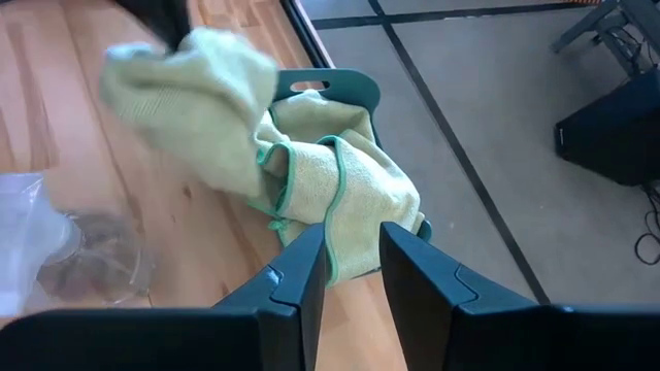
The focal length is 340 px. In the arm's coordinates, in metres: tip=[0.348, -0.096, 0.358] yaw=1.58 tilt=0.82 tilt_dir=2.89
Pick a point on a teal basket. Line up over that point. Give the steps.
Teal basket: pixel (352, 89)
Spot straight below the gripper: (261, 313)
Error right in the image ≈ 0.098 m
Error up in the image ≈ 0.304 m
Image right, in the arm's axes = (cos(yaw), sin(yaw)) = (cos(1.58), sin(1.58)) = (-0.009, 1.000)
Image up, in the arm's axes = (-sin(yaw), cos(yaw)) = (-1.000, -0.009)
Move = error right · image right + error up · image up = 0.098 · (-0.009, 1.000) + 0.304 · (-1.000, -0.009) = (-0.305, 0.095) m
Target = tip + move = (0.348, -0.096) + (-0.305, 0.095) = (0.043, -0.001) m
Distance to move = √((-0.305)² + 0.095²) = 0.319 m
Lined up before the move (within 0.02 m)? 0.319 ≥ 0.02, so no
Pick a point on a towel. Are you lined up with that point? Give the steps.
Towel: pixel (292, 155)
Spot straight below the gripper: (261, 313)
Error right in the image ≈ 0.001 m
Error up in the image ≈ 0.126 m
Image right, in the arm's axes = (cos(yaw), sin(yaw)) = (cos(1.58), sin(1.58)) = (-0.009, 1.000)
Image up, in the arm's axes = (-sin(yaw), cos(yaw)) = (-1.000, -0.009)
Move = error right · image right + error up · image up = 0.001 · (-0.009, 1.000) + 0.126 · (-1.000, -0.009) = (-0.126, 0.000) m
Target = tip + move = (0.348, -0.096) + (-0.126, 0.000) = (0.222, -0.096) m
Distance to move = √((-0.126)² + 0.000²) = 0.126 m
Lined up (within 0.02 m)? 0.126 ≥ 0.02, so no
